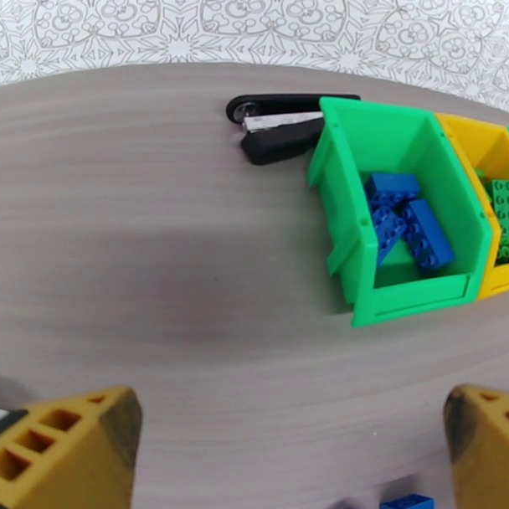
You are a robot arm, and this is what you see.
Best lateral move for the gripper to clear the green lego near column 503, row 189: left.
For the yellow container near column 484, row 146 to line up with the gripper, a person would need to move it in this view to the left.
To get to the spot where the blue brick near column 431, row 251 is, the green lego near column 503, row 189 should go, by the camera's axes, 11.4 centimetres left, 6.6 centimetres down and 4.1 centimetres back.
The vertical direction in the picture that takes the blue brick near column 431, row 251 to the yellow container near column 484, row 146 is up.
